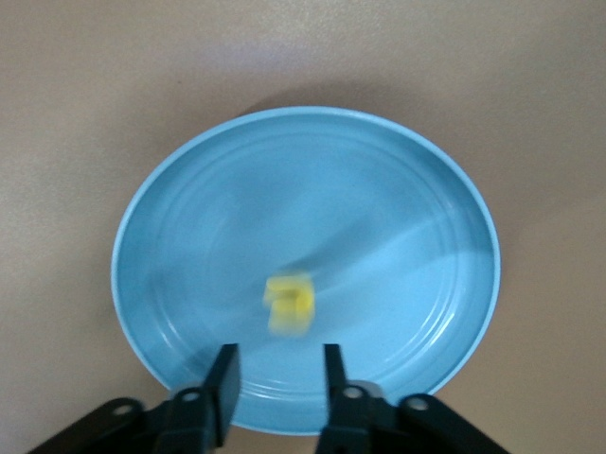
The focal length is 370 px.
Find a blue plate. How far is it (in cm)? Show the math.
Pixel: (335, 194)
Edge pixels: (123, 329), (483, 203)
Size in the image = sqrt((483 - 123)^2 + (329 - 203)^2) = 381 px
Real size ≈ 19.2 cm
Depth = focal length * real size / size in the image = 370 * 19.2 / 381 = 18.6 cm
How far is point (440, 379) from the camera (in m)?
0.213
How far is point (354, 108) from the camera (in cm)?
17.4
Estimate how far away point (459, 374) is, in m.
0.244
